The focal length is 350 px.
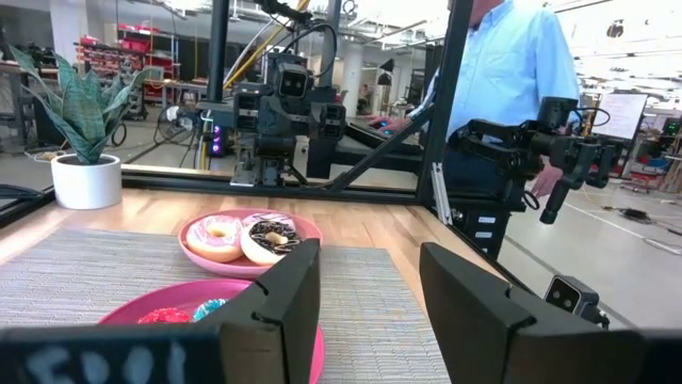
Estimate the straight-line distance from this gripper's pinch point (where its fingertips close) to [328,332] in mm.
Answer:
279

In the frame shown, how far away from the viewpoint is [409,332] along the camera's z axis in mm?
380

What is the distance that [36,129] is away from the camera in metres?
3.369

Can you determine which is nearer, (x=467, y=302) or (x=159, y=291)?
(x=467, y=302)

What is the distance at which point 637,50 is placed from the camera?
139.77 inches

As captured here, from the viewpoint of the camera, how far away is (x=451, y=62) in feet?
2.335

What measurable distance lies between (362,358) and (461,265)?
28.2 centimetres

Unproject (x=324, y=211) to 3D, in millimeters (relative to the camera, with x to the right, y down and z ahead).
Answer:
(-38, 32, 678)

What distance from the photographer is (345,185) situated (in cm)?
76.4

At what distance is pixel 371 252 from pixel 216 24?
81.1cm

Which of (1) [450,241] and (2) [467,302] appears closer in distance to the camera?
(2) [467,302]

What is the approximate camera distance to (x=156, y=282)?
0.398 meters

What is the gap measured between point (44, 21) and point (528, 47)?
4.811 metres

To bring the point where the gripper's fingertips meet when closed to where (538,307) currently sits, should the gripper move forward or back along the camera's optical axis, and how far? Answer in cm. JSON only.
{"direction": "back", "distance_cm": 4.3}

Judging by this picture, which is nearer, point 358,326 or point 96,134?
point 358,326

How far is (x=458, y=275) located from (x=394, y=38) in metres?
4.290

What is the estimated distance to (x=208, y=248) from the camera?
418mm

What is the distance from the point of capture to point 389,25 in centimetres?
387.6

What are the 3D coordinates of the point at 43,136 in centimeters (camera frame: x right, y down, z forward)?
(-298.0, -58.7, 337.9)

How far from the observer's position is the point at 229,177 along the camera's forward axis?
29.27 inches

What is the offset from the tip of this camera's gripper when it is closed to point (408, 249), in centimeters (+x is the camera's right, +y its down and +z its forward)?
(9.8, 7.0, 46.6)

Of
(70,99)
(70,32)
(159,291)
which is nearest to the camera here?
(159,291)

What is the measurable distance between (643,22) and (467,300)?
4.853m

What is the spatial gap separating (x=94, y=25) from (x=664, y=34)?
5.864 meters

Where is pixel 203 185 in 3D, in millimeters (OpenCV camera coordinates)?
(-286, -21, 697)

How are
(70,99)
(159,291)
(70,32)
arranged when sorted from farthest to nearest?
(70,32) → (70,99) → (159,291)

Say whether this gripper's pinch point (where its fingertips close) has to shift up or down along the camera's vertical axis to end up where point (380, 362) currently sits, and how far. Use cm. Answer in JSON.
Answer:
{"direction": "down", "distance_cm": 14.1}
